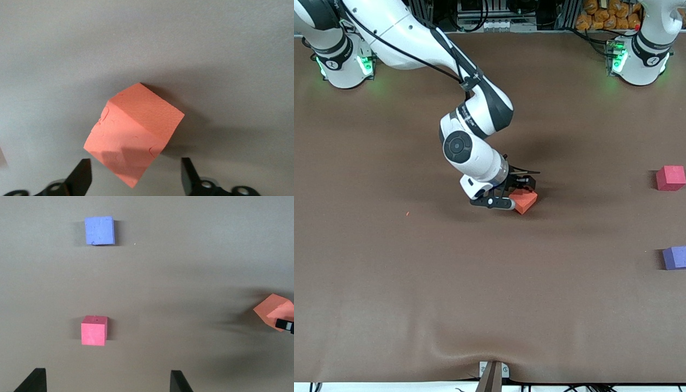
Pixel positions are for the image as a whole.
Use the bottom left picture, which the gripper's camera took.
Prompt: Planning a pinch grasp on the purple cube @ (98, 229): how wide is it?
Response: Approximately 6.5 cm

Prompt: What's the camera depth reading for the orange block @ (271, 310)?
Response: Approximately 50.0 cm

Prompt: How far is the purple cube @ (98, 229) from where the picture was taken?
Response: Approximately 47.0 cm

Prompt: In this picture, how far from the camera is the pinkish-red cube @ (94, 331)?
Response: Approximately 53.2 cm

